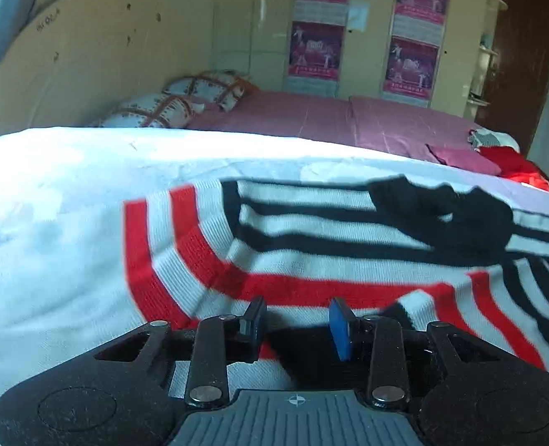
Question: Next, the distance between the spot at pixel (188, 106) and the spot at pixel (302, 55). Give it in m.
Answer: around 1.43 meters

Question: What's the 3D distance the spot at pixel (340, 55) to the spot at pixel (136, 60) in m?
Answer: around 1.51 meters

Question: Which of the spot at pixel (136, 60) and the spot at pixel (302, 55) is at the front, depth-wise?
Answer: the spot at pixel (136, 60)

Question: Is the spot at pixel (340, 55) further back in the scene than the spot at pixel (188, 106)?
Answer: yes

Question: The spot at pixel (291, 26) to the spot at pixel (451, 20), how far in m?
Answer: around 1.24 meters

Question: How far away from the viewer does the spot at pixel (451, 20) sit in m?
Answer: around 1.74 meters

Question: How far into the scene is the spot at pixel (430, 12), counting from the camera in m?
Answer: around 1.74 meters

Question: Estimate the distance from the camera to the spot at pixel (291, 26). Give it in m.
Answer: around 2.01 meters

